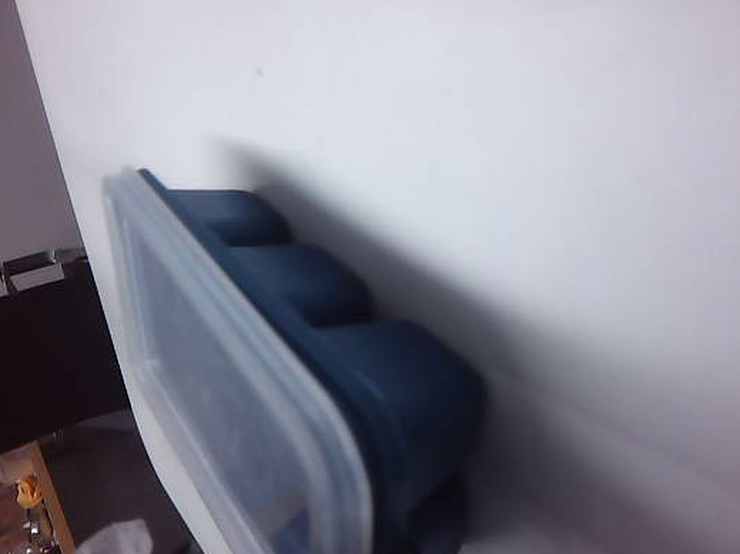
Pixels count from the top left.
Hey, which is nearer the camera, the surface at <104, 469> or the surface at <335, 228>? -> surface at <335, 228>
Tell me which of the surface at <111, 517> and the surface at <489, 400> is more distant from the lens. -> surface at <111, 517>
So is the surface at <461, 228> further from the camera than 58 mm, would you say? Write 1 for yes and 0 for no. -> 1
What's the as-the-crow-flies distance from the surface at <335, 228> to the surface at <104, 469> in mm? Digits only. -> 2406
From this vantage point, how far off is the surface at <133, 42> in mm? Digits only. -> 233
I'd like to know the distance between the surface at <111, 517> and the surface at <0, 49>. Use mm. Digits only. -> 1764
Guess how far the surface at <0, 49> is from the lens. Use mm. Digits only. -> 2444
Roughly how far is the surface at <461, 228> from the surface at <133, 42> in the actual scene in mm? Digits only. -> 172
